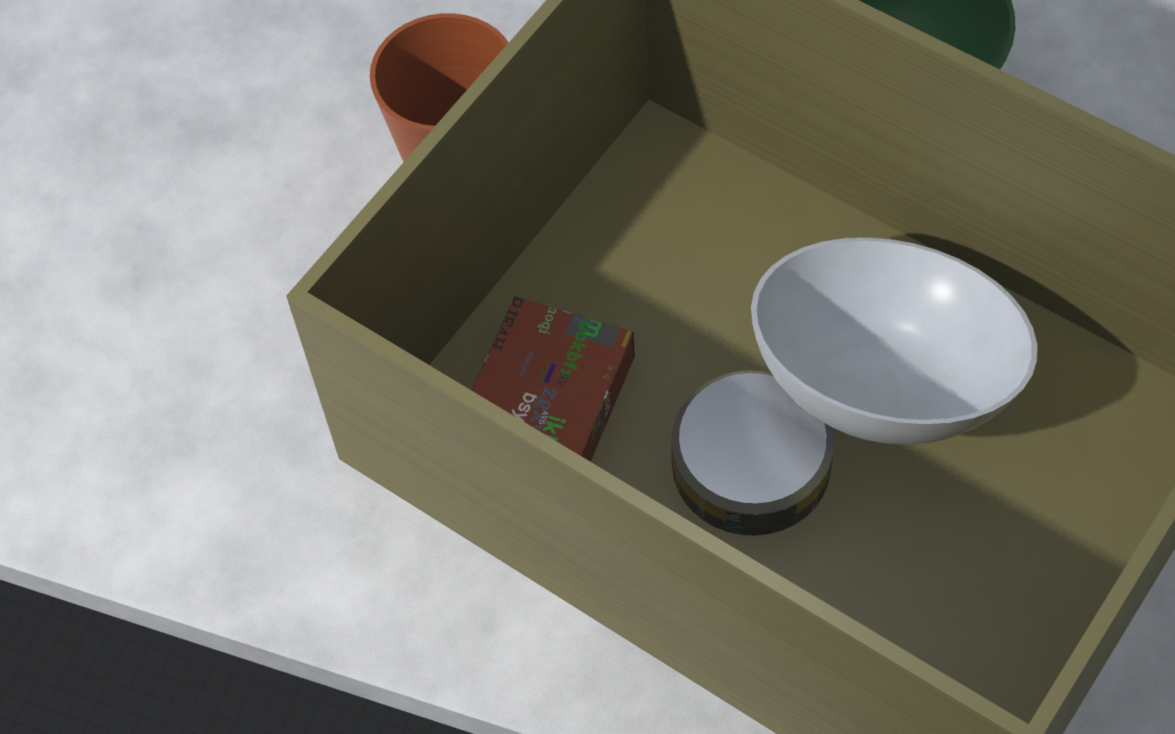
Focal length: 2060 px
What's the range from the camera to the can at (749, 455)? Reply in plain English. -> Close to 1070 mm.
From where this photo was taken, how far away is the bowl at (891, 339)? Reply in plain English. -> 1126 mm from the camera.
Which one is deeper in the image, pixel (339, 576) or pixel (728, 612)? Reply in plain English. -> Pixel (339, 576) is further.
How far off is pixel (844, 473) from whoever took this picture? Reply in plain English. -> It's 1102 mm away.
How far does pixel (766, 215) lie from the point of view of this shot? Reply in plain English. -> Estimated at 1186 mm.
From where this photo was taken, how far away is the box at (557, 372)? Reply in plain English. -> Approximately 1107 mm.
